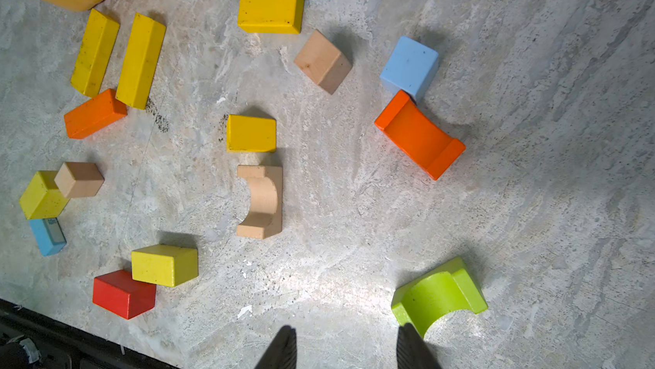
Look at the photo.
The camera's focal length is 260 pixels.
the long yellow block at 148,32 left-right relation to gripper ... left
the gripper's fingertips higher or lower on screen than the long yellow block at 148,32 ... lower
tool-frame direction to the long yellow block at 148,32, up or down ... up
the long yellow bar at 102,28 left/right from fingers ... left: 0.271 m
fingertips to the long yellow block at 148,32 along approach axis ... 0.251 m
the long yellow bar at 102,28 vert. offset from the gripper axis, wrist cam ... up: 0.107 m
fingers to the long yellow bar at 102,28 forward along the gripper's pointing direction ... 0.276 m
